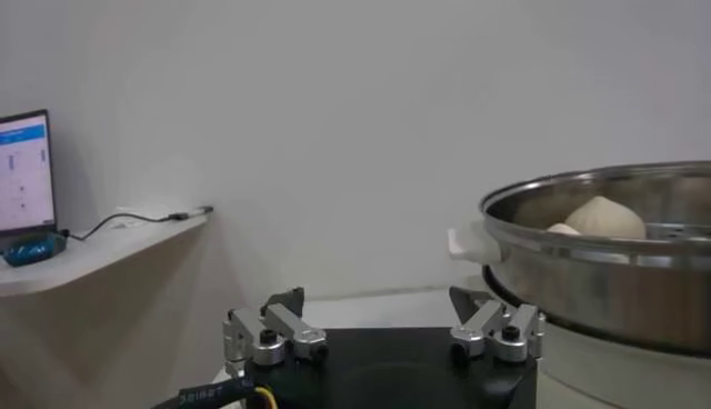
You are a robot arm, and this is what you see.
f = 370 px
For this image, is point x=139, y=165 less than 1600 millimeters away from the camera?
yes
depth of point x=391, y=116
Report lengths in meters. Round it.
~0.65 meters
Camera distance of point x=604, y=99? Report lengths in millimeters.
~595 millimeters
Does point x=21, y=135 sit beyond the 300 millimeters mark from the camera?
yes
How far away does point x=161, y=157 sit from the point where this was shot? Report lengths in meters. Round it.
~0.73 meters
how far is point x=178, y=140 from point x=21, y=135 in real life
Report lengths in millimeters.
~330 millimeters
